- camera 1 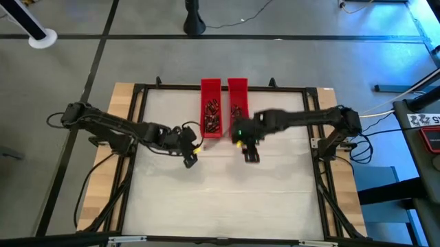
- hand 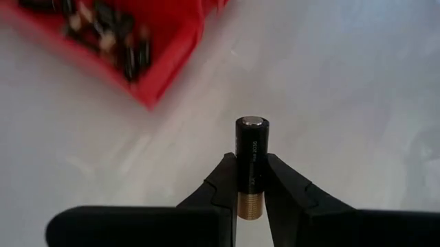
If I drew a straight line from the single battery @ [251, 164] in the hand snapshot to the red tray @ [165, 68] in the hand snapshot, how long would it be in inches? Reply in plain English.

Roughly 5.3 in in a straight line.

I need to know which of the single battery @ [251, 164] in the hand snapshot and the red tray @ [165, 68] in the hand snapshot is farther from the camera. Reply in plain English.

The red tray is further.

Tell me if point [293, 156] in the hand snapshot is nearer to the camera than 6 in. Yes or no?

No

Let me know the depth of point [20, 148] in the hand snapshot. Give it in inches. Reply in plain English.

Somewhere near 8.1 in.

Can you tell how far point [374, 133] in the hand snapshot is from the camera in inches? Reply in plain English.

Roughly 10.5 in.

